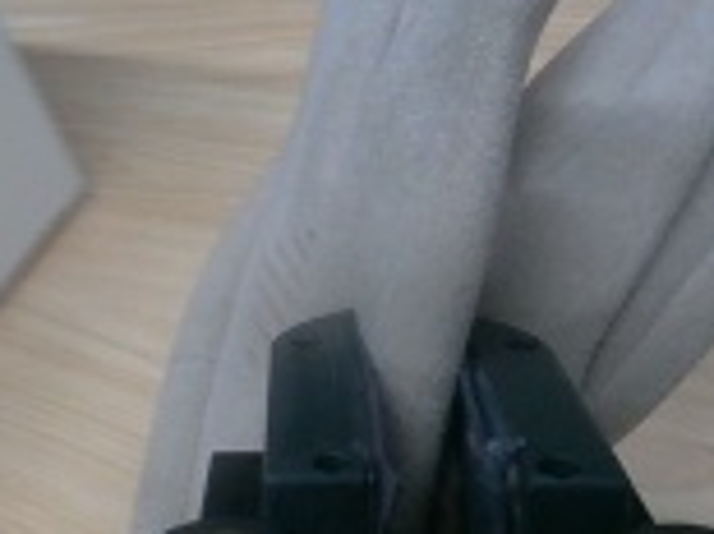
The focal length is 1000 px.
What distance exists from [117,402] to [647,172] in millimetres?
183

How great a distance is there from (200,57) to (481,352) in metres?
0.301

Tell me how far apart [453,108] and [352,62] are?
0.112 ft

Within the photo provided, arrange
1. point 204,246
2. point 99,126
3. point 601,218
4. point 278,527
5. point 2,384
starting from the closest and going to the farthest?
point 278,527 < point 601,218 < point 2,384 < point 204,246 < point 99,126

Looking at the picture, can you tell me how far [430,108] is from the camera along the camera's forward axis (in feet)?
0.368

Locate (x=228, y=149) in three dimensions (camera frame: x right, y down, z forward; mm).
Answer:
(-43, -39, 336)

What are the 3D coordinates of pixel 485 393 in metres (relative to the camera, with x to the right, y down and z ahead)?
(0.011, 0.011, 0.090)

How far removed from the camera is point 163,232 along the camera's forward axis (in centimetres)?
31.4

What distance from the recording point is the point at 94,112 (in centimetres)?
36.9

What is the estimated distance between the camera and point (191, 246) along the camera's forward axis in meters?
0.307

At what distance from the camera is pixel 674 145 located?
125 millimetres

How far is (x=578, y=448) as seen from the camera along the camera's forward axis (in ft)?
0.262

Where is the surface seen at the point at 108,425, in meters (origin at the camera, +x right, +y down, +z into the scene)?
(-0.067, 0.043, 0.264)

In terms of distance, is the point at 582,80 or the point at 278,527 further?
the point at 582,80

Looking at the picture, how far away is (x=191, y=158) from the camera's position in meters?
0.336

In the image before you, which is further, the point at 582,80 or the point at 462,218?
the point at 582,80

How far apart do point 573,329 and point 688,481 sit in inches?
4.51

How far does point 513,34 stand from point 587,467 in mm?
55

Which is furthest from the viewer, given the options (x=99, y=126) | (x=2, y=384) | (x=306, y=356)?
(x=99, y=126)

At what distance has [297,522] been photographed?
75 mm

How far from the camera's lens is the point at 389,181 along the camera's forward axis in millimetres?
112

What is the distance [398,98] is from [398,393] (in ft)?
0.119

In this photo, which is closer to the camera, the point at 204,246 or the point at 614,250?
the point at 614,250
